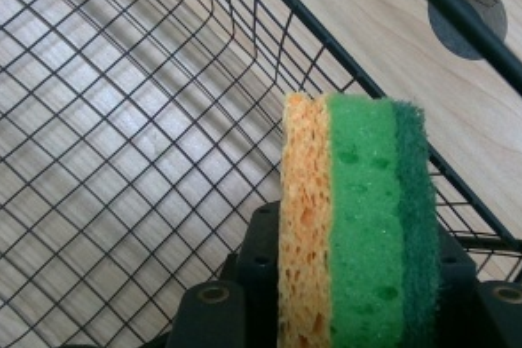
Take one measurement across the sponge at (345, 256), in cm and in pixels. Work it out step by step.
Real size ≈ 2.8 cm
Edge pixels: (278, 255), (436, 259)
Size in the image = √((436 − 278)² + (259 − 255)²) = 158 px
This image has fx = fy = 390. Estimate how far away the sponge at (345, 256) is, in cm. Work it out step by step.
Distance = focal length × real size / size in the image = 390 × 2.8 / 158 = 6.9 cm
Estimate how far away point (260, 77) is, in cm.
17.6
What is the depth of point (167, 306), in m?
0.160
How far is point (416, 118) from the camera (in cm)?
7.4
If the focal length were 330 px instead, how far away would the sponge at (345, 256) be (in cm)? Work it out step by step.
Distance = focal length × real size / size in the image = 330 × 2.8 / 158 = 5.8 cm
